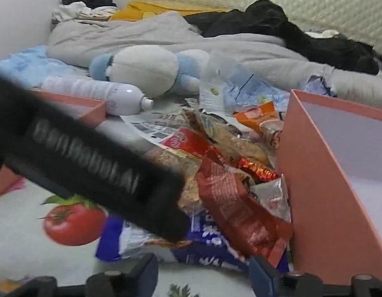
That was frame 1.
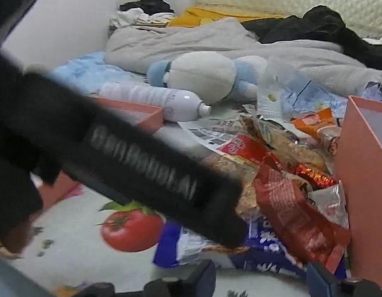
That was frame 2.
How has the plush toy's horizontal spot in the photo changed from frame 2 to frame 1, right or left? Left.
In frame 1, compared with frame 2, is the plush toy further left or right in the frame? Left.
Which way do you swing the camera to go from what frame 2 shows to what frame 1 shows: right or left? Right.
